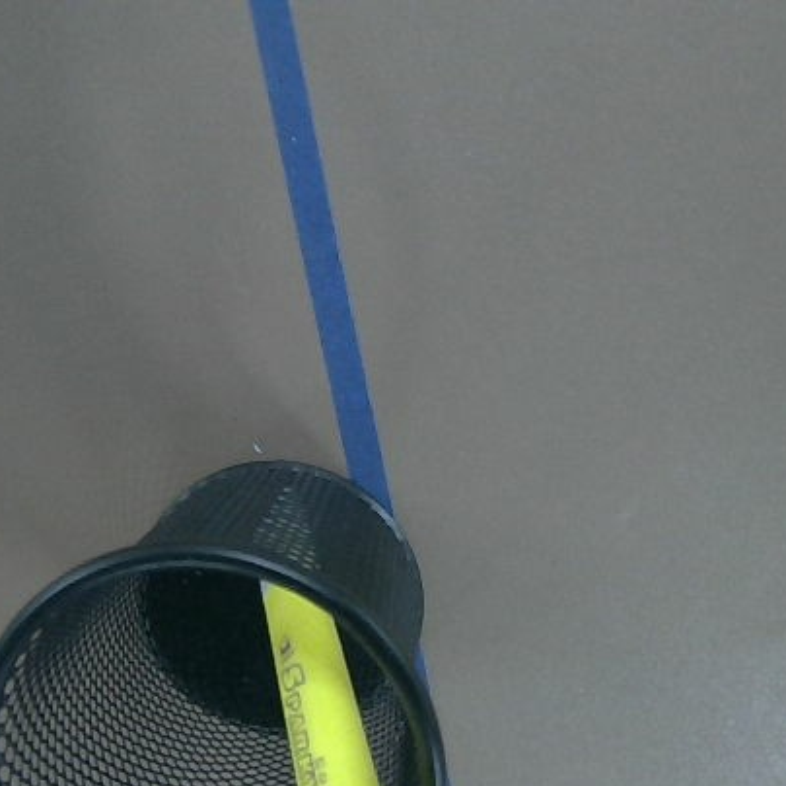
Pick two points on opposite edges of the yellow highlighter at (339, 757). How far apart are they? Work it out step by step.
Physical size ≈ 1.6 cm
Edge pixels: (294, 769), (369, 750)
Apparent size = √((369 − 294)² + (769 − 750)²) = 77 px
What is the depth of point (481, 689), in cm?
26.2
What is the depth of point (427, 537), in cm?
25.4
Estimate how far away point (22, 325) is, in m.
0.252
